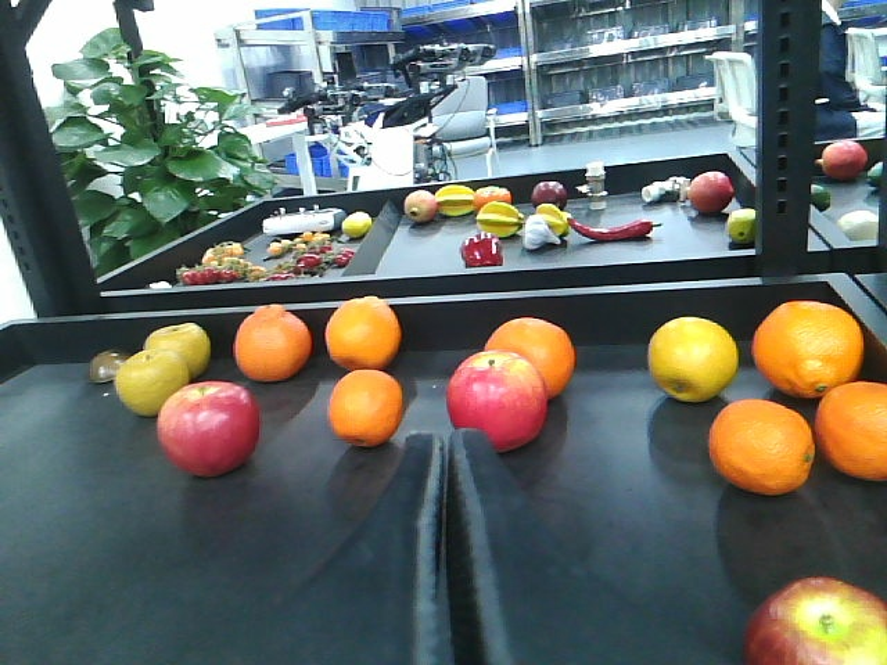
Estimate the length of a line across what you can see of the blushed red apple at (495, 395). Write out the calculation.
Real span ≈ 9.0 cm
Edge pixels: (455, 373), (543, 422)
Span in pixels = √((543 − 455)² + (422 − 373)²) = 101 px
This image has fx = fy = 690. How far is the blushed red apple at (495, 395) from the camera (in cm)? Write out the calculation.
Distance = focal length × real span ÷ span in pixels = 690 × 9.0 ÷ 101 = 61.5 cm
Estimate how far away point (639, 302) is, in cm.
76.2
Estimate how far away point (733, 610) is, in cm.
41.7
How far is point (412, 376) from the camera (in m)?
0.787
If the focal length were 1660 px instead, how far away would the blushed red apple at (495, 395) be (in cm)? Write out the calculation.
Distance = focal length × real span ÷ span in pixels = 1660 × 9.0 ÷ 101 = 147.9 cm
